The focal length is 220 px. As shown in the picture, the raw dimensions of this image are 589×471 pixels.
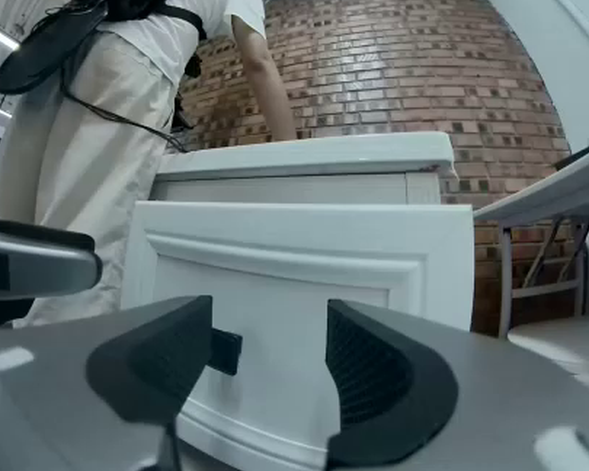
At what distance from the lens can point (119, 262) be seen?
13.79 inches

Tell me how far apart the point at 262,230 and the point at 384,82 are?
108.4 centimetres

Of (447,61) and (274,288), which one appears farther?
(447,61)

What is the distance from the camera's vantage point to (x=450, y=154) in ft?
0.915

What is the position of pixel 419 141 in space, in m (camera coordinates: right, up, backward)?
(0.192, 0.133, -0.291)

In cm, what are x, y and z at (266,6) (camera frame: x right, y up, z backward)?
(-16.7, 178.9, -115.4)

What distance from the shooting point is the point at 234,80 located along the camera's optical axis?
1134 mm

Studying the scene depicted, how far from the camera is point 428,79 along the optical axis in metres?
0.783

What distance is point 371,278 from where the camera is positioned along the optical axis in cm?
14.0

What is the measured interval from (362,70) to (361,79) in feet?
0.202

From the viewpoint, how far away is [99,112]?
0.286 meters

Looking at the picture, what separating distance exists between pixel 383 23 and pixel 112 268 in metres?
1.617

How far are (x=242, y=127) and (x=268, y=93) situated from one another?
57.7cm

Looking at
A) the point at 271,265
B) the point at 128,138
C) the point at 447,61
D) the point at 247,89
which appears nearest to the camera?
the point at 271,265

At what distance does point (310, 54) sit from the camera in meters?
0.985

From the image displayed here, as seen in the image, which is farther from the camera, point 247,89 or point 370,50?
point 247,89

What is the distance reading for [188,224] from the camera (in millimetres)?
158
